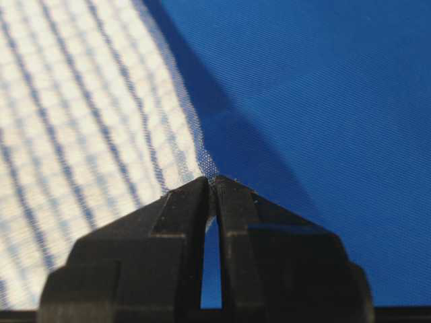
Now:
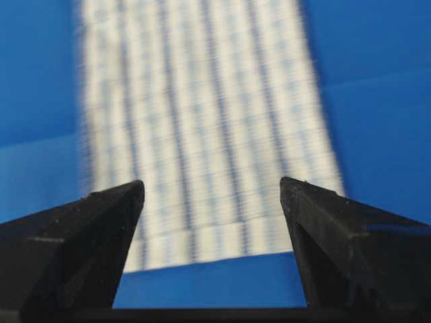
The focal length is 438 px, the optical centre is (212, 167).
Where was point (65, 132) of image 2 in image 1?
out of view
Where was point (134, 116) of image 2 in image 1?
out of view
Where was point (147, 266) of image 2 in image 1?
out of view
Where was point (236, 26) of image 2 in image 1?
out of view
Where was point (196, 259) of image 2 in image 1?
out of view
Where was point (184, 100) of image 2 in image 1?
out of view
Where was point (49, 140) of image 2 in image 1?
out of view
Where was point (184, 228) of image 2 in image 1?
out of view
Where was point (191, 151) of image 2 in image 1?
out of view
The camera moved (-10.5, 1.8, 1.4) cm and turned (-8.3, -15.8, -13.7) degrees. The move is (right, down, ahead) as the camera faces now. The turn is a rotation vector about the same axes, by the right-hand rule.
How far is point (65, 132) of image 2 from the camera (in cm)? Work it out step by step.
Same point in image 1: out of view, so can't triangulate
Depth by eye ≈ 25.6 cm
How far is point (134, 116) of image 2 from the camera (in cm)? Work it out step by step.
Same point in image 1: out of view, so can't triangulate
Depth by eye ≈ 24.9 cm
